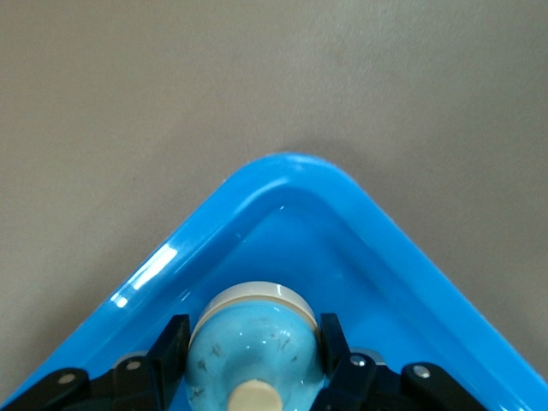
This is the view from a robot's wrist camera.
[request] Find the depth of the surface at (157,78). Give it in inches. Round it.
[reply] roughly 7 in
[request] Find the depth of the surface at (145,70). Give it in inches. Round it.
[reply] roughly 7 in
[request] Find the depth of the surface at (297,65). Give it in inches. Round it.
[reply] roughly 6 in
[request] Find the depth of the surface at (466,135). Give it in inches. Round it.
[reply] roughly 6 in
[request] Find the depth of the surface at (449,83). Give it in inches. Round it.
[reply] roughly 6 in
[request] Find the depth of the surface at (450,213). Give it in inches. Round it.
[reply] roughly 7 in
